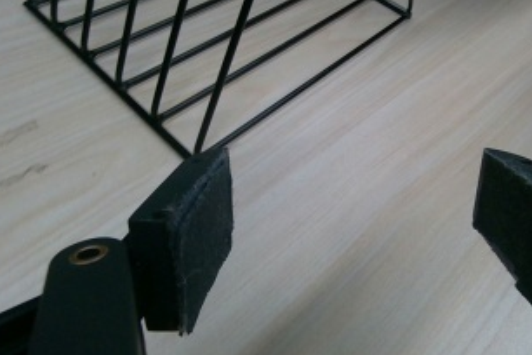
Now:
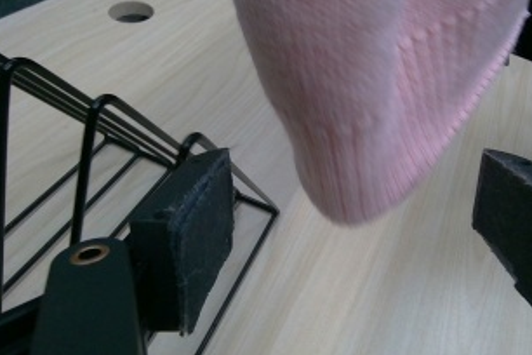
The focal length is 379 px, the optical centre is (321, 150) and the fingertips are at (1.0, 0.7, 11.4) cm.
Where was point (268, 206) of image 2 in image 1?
[404, 10]
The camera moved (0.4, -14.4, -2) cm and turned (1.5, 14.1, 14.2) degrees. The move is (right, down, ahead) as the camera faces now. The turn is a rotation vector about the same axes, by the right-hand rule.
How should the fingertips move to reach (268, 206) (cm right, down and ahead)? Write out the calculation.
Same point in image 1: (404, 10)
Lens distortion: small
Without the rotation = (404, 10) rotated by (-1.5, -14.1, -14.2) degrees = (275, 18)
Parallax in y = 18 - 206 = -188 px
Pixels from centre = 18 - 150 = -132 px
Depth = (focal length * move down - pixels from centre * move ahead) / parallax = (379 * (-14.4) - (-132) * (-2)) / (-188) = (-5457.6 - 264) / (-188) = -5721.6 / (-188) = 30.4 cm
Right of the camera = (x - centre x) * depth / focal length = (268 - 321) * 30.4 / 379 = -4.3 cm
Down from the camera = (y - centre y) * depth / focal length = (206 - 150) * 30.4 / 379 = 4.5 cm
Offset = (right, down, depth) - fingertips = (-4.3, 4.5, 30.4) - (1.0, 0.7, 11.4) = (-5.3, 3.8, 19.0) cm
If I closed now, would that point be between the fingertips? no
